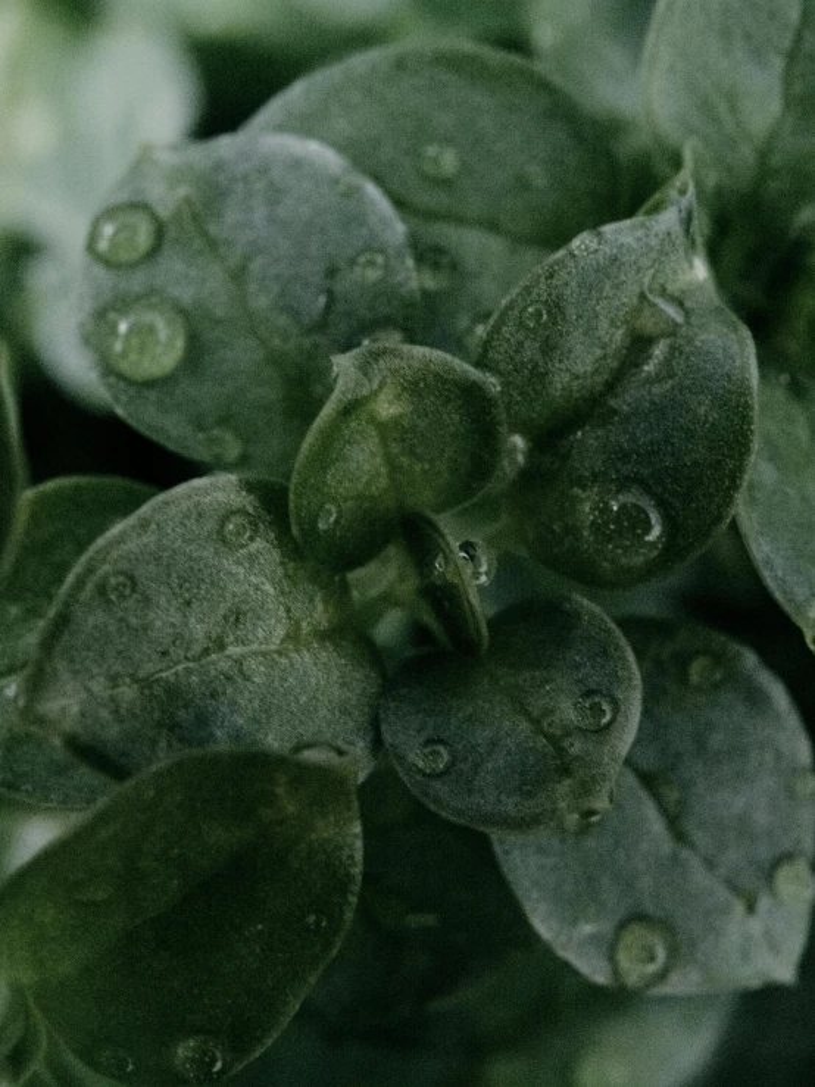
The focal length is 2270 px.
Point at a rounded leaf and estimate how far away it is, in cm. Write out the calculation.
Location: (625, 399)
Endpoints: (620, 584), (628, 219)
Size in the image = √((628 - 620)² + (584 - 219)²) = 365 px
Real size ≈ 1.5 cm
Depth = focal length · real size / size in the image = 2270 · 1.5 / 365 = 9.3 cm
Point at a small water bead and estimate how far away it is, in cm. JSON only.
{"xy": [143, 339], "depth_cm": 10.2}
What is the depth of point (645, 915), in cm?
10.1
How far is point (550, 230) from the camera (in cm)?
10.8
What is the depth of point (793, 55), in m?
0.105
